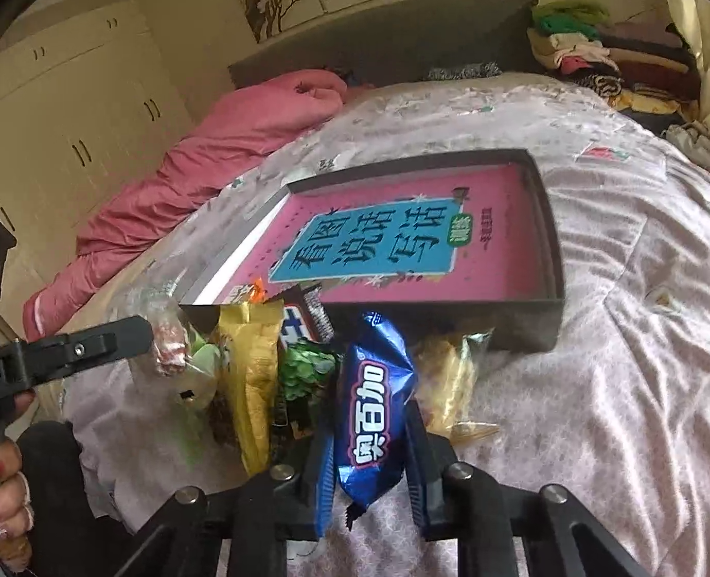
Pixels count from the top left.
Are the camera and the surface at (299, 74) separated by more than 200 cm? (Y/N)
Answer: N.
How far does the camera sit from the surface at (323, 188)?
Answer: Around 39.6 cm.
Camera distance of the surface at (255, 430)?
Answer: Around 12.5 cm.
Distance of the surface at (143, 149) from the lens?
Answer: Around 201.2 cm.
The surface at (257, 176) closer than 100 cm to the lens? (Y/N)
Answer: Y.
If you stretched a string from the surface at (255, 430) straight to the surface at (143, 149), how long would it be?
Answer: Around 284.5 cm.
